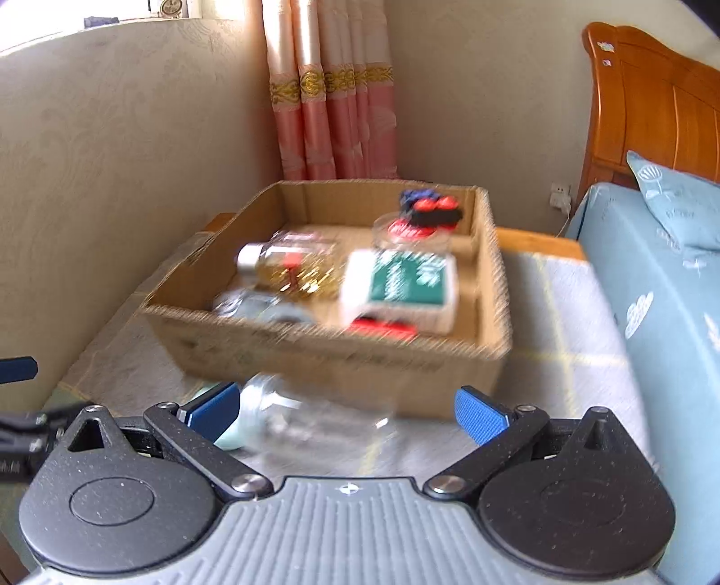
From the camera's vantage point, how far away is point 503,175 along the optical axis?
3.639ft

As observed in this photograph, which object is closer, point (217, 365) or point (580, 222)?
point (217, 365)

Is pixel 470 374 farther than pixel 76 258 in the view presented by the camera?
No

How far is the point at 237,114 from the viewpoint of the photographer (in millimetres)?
512

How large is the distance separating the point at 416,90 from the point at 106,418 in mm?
1250

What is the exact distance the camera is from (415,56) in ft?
2.94

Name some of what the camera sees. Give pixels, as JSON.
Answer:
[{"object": "clear glass bottle", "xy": [311, 418]}, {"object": "bed", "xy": [665, 293]}]

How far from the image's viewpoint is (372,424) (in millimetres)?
216

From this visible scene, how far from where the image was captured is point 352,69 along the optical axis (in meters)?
0.60

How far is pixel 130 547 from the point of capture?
33 mm

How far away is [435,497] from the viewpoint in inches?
2.14

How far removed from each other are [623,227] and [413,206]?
2.482ft

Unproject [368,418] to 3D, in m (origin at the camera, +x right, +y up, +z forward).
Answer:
(0.011, -0.073, 0.218)

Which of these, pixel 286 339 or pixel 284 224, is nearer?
pixel 286 339

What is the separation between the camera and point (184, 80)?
1.224ft

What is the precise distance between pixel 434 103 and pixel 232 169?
838 mm

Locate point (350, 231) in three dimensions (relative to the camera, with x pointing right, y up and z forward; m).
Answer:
(-0.002, 0.094, 0.394)

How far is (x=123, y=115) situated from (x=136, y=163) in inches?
2.78
